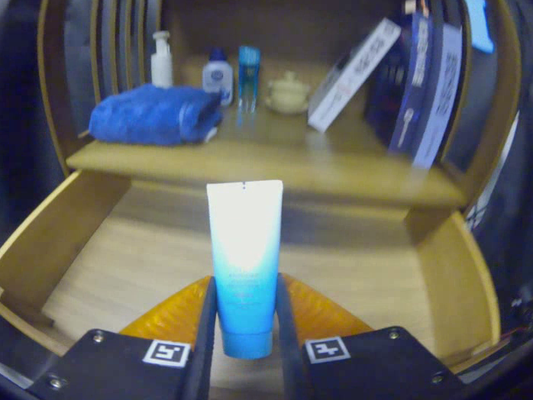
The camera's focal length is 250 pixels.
Query: Relative to the photo, should the blue box @ column 249, row 77 be pushed down or up so it arrives at the pulled-out wooden drawer @ column 81, row 236?
Result: Down
Query: Across the image, toward the pulled-out wooden drawer @ column 81, row 236, which way does the white-to-blue tube @ column 244, row 259 need to go? Left or right?
Result: Left
Query: Along the horizontal axis of the image, is the white-to-blue tube @ column 244, row 259 left or right of the folded blue towel @ column 155, row 116?
Result: Right
Query: quick one: in the image, would the folded blue towel @ column 155, row 116 go down or up to get to the white-to-blue tube @ column 244, row 259?
Result: Down
Query: Reply with right or left: which side of the white pump bottle @ column 162, row 60 is the pulled-out wooden drawer @ column 81, row 236 on in the image?
Result: Left
Query: As the image shows it, is the blue box @ column 249, row 77 left or right of the folded blue towel @ column 155, row 116?
Result: Right
Query: In the wrist camera image, does the folded blue towel @ column 155, row 116 need to be moved right or left to be at the cream lidded pot @ column 288, row 92?
Result: Right
Query: The pulled-out wooden drawer @ column 81, row 236 stays where it is. Does the small white-and-blue bottle @ column 218, row 75 need to be moved left or right to reach it?
Result: Left
